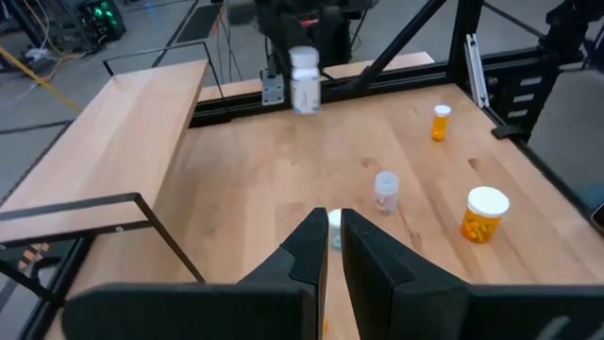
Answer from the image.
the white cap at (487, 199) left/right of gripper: Right.
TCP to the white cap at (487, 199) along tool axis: 238 millimetres.
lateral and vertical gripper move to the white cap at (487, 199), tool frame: Right by 211 millimetres, down by 99 millimetres.
